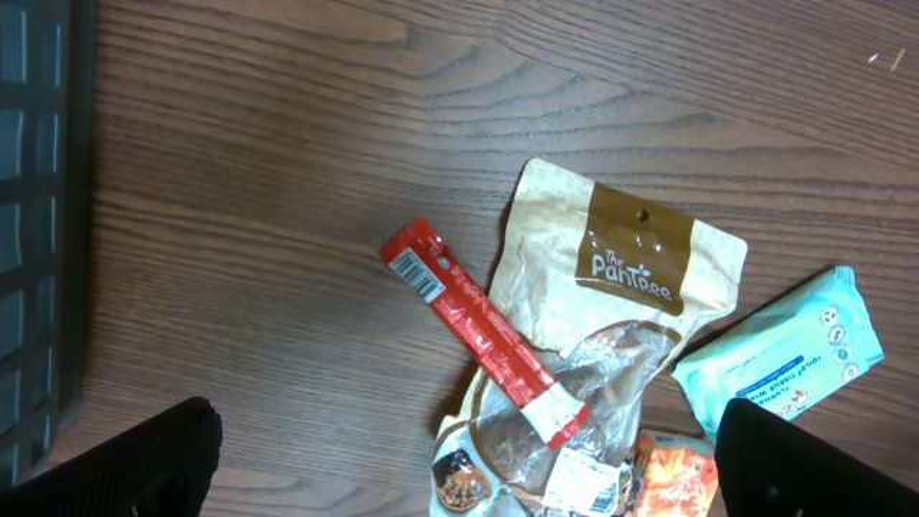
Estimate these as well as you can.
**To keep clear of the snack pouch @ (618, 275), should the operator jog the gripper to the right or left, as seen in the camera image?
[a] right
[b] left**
b

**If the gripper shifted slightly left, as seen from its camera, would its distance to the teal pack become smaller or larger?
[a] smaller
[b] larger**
b

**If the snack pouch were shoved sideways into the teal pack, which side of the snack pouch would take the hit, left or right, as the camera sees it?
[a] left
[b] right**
b

